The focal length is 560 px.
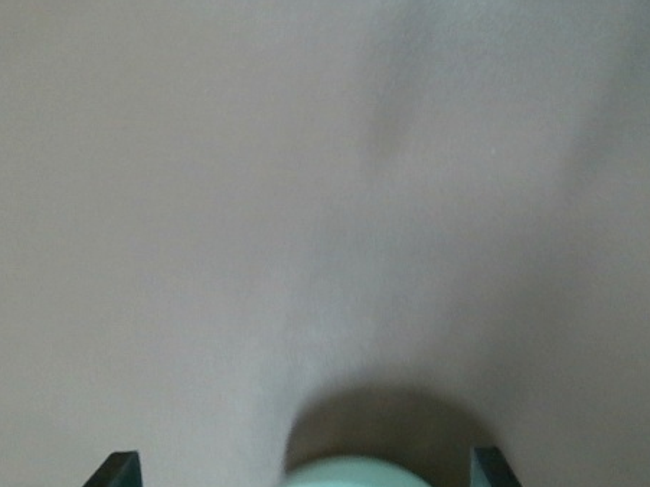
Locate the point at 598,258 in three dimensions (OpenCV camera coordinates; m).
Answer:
(0.126, 0.007, 0.251)

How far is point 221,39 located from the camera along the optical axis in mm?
269

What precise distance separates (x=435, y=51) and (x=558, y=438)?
0.654 ft

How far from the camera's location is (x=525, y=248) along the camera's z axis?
258 millimetres

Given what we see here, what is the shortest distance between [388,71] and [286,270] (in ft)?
0.36

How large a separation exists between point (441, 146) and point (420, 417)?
141mm

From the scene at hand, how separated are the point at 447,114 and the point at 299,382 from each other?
0.522 ft

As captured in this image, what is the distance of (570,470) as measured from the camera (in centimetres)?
27.8

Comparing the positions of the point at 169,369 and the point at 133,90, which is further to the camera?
the point at 169,369

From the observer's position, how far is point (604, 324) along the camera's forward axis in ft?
0.85

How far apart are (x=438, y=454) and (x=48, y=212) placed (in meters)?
0.25

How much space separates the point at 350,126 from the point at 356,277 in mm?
74

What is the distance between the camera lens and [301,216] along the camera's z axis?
0.28 metres

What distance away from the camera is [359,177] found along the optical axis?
269 millimetres

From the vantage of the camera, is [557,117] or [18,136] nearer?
[557,117]

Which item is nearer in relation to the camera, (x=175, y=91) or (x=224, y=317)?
(x=175, y=91)

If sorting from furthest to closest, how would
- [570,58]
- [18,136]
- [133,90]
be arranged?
1. [18,136]
2. [133,90]
3. [570,58]

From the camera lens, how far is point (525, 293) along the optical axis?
263mm

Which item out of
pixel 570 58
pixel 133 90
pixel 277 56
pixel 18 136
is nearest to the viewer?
pixel 570 58

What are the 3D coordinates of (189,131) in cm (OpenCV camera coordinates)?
(-6.7, -5.6, 28.3)

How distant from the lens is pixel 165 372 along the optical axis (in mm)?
320

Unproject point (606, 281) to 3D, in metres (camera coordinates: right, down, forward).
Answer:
(0.131, 0.018, 0.253)

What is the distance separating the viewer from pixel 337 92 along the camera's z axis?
0.859 feet
